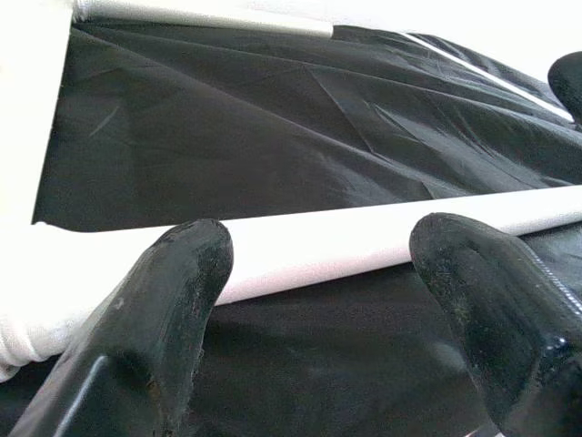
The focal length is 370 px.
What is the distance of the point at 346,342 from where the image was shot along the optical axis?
181 mm

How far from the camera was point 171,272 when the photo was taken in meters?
0.07

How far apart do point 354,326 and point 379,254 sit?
4.0cm

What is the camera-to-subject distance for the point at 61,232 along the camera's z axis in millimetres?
141

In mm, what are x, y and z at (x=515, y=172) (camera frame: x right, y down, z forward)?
(223, -41, 365)

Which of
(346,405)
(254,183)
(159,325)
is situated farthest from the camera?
(254,183)

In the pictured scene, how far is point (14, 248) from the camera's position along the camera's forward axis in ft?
0.42

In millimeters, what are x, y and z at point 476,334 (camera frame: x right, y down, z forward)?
(37, 24, 73)

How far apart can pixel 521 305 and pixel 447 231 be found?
0.03 m

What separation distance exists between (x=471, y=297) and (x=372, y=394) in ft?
0.37

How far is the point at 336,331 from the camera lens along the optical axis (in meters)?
0.18

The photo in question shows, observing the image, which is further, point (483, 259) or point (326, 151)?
point (326, 151)

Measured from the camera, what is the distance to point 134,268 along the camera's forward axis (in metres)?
0.07

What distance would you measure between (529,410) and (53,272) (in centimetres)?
13.8

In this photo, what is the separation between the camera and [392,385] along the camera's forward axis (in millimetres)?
169

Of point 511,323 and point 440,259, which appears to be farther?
point 440,259

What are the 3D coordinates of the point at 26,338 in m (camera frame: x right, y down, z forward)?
(-0.083, 0.039, 0.115)

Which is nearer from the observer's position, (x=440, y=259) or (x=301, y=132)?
(x=440, y=259)

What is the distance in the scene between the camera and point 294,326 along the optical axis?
0.597ft

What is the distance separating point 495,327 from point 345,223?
0.431ft

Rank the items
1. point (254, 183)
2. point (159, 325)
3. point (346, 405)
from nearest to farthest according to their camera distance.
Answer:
point (159, 325) → point (346, 405) → point (254, 183)

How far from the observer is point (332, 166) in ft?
0.98
